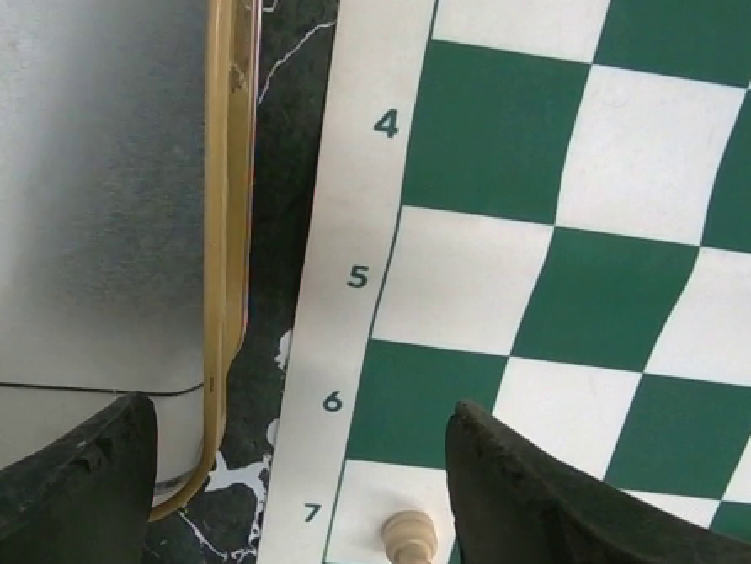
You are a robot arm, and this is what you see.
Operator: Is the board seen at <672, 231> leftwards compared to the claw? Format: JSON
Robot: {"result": false}
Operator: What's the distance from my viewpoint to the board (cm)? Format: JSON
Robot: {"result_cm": 17.6}
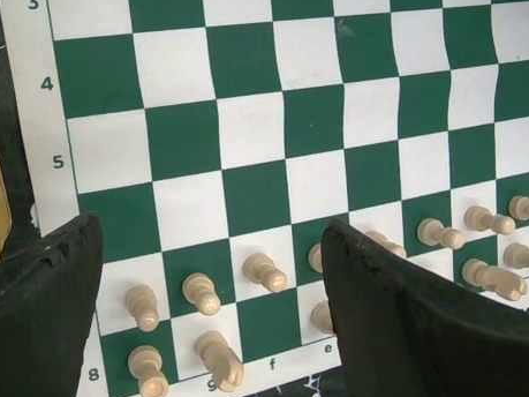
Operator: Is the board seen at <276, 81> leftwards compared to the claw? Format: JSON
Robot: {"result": false}
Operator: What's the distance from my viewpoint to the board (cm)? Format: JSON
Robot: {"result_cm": 26.5}
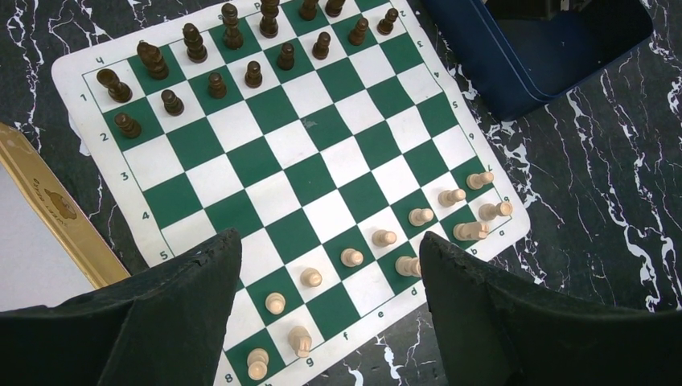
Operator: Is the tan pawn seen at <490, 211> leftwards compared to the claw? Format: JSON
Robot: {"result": false}
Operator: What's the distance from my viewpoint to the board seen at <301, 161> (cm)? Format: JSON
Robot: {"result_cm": 31.5}
